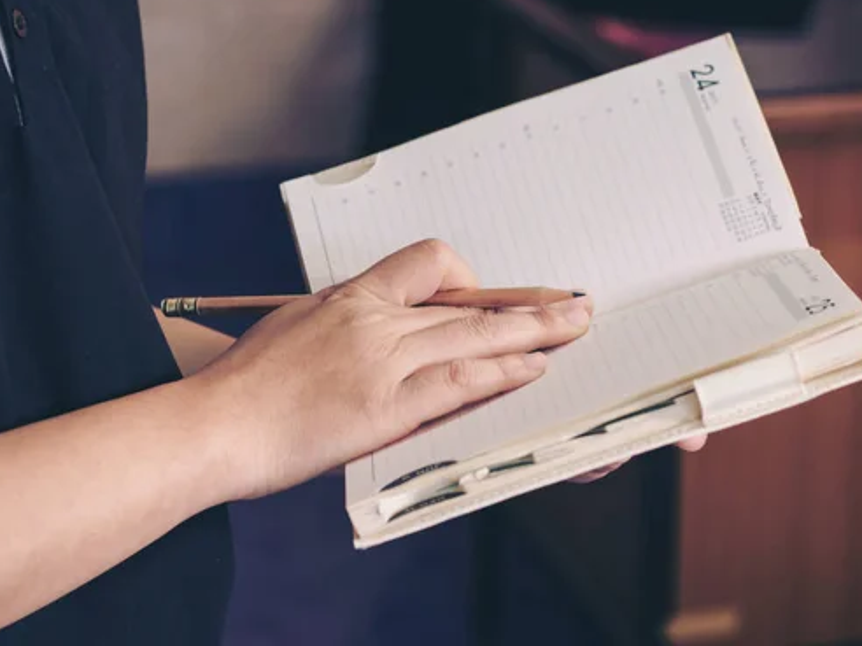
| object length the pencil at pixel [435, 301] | 174 mm |
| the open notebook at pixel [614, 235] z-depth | 879 mm |
